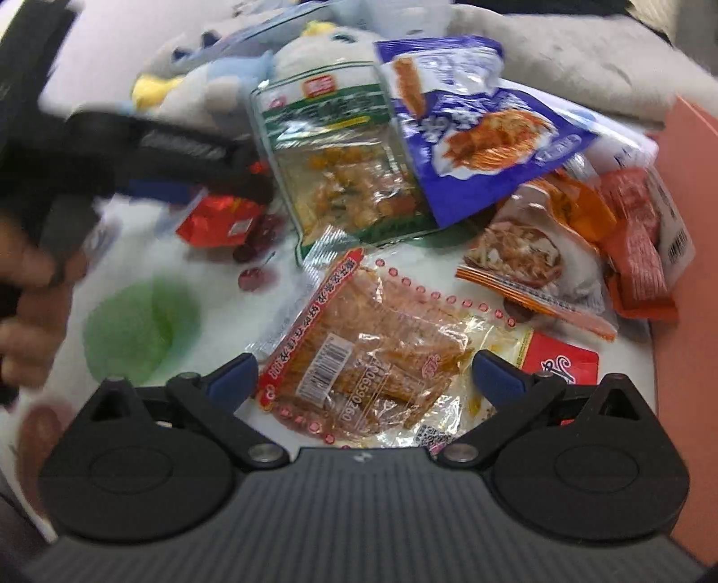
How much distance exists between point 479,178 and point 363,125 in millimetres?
89

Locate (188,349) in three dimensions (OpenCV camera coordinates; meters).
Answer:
(-0.099, 0.040, 0.168)

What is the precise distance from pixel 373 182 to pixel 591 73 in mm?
356

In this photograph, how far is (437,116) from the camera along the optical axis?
0.207 metres

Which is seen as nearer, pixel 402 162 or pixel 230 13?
pixel 402 162

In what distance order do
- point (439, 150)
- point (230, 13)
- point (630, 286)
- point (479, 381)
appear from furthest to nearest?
1. point (230, 13)
2. point (439, 150)
3. point (630, 286)
4. point (479, 381)

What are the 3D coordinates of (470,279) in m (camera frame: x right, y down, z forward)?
(0.055, 0.001, 0.166)

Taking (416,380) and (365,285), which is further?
(365,285)

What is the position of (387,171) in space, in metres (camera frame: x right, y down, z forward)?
(0.016, -0.070, 0.213)

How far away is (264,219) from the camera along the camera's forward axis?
233 millimetres

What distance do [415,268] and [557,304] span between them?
3.27 inches

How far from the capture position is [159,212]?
0.249 metres

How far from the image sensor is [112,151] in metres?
0.092

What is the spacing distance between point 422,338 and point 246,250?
0.128 metres

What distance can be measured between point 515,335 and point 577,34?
52.8 centimetres

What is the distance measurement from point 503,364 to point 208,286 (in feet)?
0.571

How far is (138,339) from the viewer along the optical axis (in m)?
0.172

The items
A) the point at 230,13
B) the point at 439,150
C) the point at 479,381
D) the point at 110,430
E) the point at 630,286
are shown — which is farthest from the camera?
the point at 230,13

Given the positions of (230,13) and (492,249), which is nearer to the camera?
(492,249)

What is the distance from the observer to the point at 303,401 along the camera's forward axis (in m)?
0.145

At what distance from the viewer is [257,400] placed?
14.7cm

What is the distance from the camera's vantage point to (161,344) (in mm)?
170

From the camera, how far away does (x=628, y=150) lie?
0.187 meters
